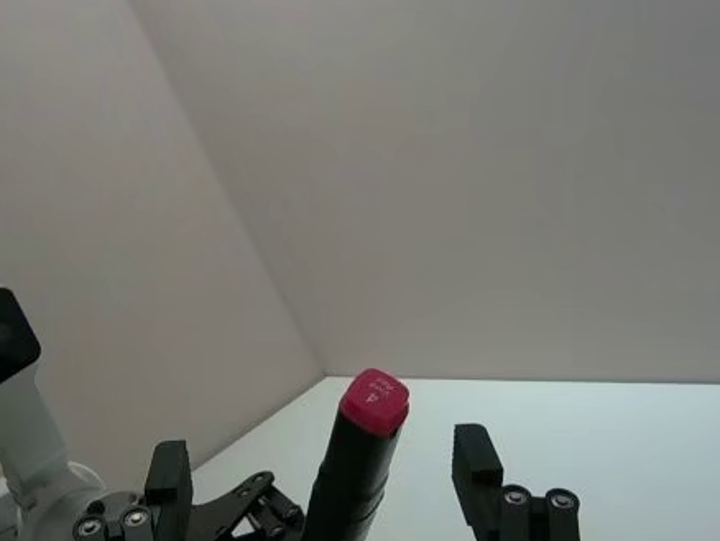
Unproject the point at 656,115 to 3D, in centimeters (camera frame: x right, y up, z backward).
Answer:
(19.7, 10.3, -44.5)

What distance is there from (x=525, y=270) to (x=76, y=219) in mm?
513

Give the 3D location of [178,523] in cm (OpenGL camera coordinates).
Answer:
(-4.1, -5.7, -14.3)

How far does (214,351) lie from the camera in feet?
2.776

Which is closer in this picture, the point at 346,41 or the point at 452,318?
the point at 346,41

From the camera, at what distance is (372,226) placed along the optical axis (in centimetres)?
71.7

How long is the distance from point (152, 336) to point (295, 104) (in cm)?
33.9

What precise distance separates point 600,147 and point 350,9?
25.2cm

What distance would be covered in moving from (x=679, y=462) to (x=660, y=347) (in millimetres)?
110

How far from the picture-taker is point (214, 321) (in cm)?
84.8

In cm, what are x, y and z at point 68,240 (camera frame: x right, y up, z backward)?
(-34.6, 3.5, -74.1)

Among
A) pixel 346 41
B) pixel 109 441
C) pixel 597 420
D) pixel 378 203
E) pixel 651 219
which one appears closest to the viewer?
pixel 651 219

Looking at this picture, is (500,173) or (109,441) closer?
(500,173)

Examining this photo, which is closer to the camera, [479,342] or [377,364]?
[479,342]

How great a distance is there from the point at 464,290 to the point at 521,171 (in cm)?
15.9

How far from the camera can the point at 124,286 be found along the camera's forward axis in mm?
778

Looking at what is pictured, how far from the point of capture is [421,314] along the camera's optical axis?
28.91 inches

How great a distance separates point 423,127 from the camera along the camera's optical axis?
0.598 meters

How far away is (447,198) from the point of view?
62.1 cm

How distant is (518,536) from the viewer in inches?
5.33

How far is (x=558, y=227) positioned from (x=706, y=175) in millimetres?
128

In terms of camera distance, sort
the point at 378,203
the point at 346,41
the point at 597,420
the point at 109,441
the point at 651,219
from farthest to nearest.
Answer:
the point at 109,441, the point at 378,203, the point at 346,41, the point at 597,420, the point at 651,219

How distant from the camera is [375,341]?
82.3cm
